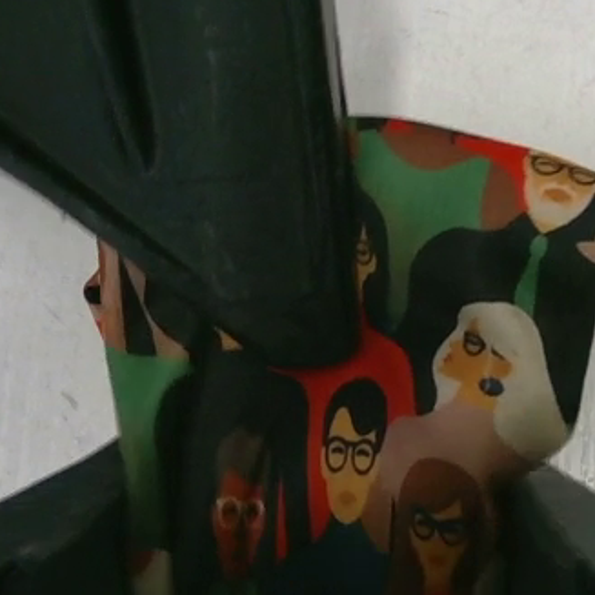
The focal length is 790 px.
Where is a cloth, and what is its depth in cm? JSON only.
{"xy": [315, 477], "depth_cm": 10.3}
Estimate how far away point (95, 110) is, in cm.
8.6
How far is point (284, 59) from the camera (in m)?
0.082
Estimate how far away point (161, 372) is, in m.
0.106
